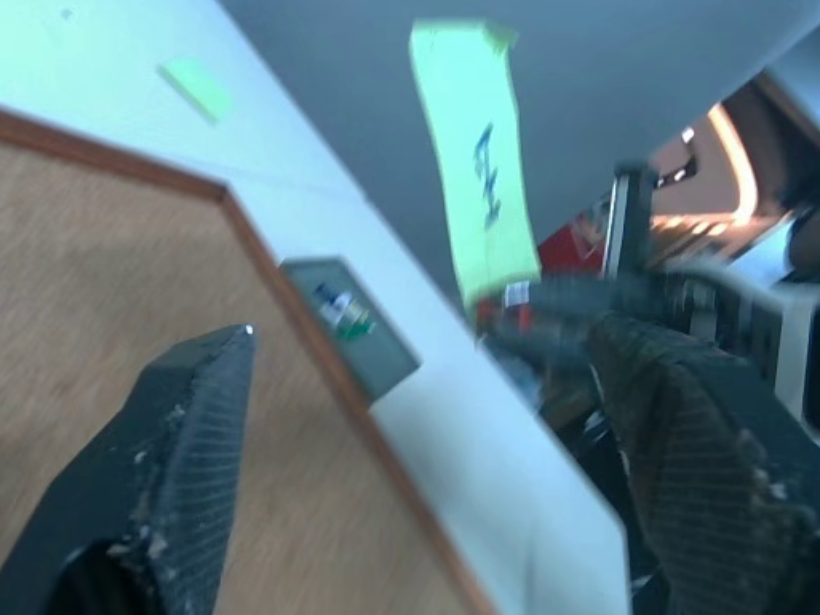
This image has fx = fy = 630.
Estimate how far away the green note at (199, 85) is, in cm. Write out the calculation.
Actual size ≈ 5.5 cm
Edges: (172, 60), (228, 113)
Size in pixels = sqrt((228 - 172)^2 + (113 - 60)^2) = 77 px
Distance from the camera = focal length * actual size / size in pixels = 630 * 5.5 / 77 = 45.0 cm
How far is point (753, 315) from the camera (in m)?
0.19
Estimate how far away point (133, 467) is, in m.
0.06
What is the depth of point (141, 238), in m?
0.25
